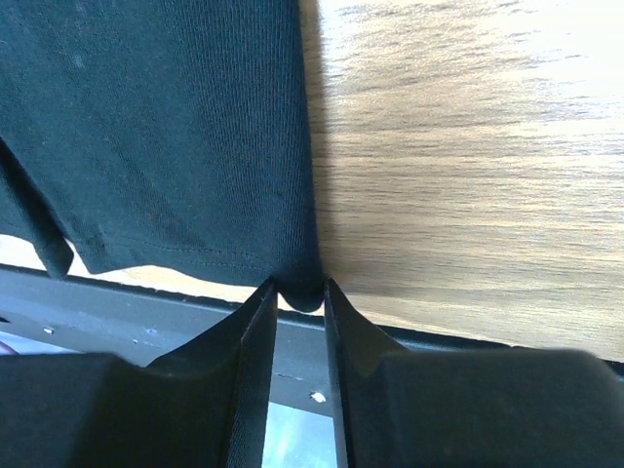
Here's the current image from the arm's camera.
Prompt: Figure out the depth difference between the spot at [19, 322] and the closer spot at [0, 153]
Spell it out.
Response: Two hundred six millimetres.

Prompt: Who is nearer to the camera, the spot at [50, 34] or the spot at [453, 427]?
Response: The spot at [453, 427].

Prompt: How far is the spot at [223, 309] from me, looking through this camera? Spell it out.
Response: One hundred ninety-four millimetres.

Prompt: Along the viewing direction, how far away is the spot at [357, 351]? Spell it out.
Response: Seventy-nine millimetres.

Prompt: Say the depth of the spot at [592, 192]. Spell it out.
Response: Eighty-seven millimetres.

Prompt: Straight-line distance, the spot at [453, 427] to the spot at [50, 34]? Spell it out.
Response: One hundred twenty-two millimetres.

